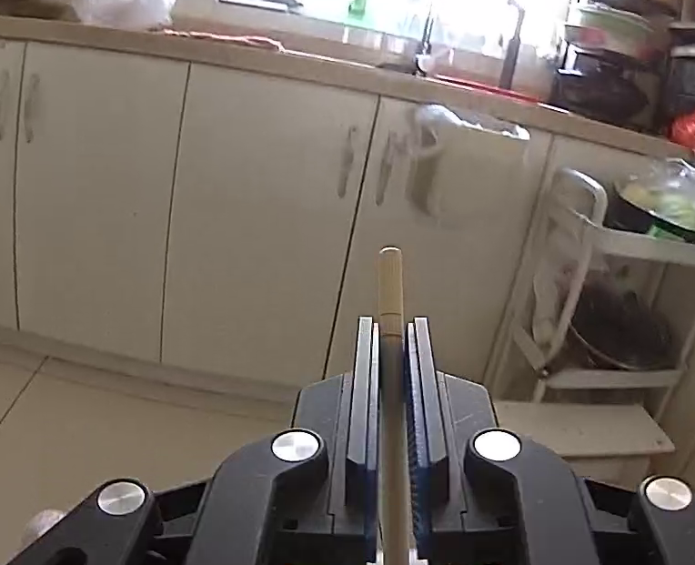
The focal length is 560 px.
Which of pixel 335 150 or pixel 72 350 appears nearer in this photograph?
pixel 335 150

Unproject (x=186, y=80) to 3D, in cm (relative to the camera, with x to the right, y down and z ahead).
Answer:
(-31.6, -37.8, 99.6)

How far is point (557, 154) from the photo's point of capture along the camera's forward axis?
42.86 inches

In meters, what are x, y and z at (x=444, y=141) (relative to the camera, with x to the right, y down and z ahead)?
(0.168, -0.243, 0.941)

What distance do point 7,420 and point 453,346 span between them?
100.8 cm

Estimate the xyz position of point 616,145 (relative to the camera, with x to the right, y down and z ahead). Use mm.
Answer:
(581, -283, 1084)

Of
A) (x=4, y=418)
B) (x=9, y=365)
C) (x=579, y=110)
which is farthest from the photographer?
(x=579, y=110)

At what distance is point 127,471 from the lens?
1019 millimetres

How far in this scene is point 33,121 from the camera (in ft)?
3.298

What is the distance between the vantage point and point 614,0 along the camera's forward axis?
1241 mm

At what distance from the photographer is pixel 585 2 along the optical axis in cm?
136.4

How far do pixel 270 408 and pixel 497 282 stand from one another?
601mm

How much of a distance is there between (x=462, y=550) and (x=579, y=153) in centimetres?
116.4

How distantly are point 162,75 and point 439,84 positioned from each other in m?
0.542

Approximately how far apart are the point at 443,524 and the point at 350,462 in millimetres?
18

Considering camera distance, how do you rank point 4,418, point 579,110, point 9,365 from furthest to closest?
point 579,110 > point 9,365 > point 4,418

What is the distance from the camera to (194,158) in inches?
41.74

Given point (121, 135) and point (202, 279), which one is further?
point (202, 279)

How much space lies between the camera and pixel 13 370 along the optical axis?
3.837 ft

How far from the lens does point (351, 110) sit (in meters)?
1.036

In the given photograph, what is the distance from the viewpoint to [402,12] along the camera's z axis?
1.494m

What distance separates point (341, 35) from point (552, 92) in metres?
0.648
